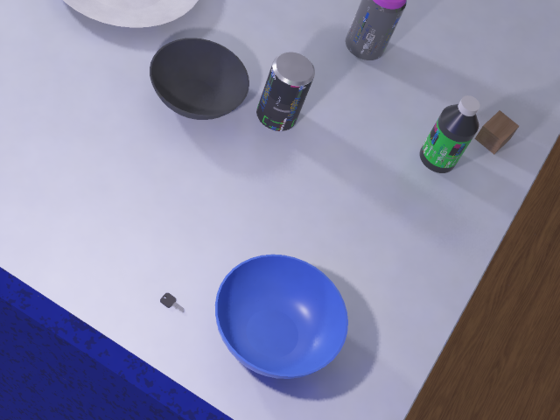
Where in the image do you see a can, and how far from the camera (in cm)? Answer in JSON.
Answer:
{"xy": [285, 91], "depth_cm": 160.0}

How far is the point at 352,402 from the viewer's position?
145.5 centimetres

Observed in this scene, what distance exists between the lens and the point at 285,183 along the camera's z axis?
163.3cm

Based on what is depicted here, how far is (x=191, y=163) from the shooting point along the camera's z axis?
1.612 metres

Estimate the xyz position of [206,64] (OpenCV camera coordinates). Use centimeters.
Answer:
(-11.8, -23.3, 170.3)

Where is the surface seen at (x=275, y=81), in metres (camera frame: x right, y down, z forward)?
(-0.007, -0.193, 1.600)

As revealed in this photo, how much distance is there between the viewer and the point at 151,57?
5.603 ft

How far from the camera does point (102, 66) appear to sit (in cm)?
167.4

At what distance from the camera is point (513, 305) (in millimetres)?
2681

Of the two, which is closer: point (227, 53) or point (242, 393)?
point (242, 393)

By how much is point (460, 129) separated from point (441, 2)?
1.313 ft

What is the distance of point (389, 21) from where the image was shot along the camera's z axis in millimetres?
1731

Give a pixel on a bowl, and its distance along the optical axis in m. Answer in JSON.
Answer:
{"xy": [199, 78], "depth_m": 1.701}

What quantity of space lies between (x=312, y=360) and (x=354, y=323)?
10.5 cm

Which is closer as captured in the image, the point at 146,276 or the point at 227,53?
the point at 146,276

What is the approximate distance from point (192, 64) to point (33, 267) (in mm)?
442

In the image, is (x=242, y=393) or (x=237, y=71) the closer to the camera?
(x=242, y=393)

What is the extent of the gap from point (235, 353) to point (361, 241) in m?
0.319

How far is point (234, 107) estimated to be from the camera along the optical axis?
5.387 ft
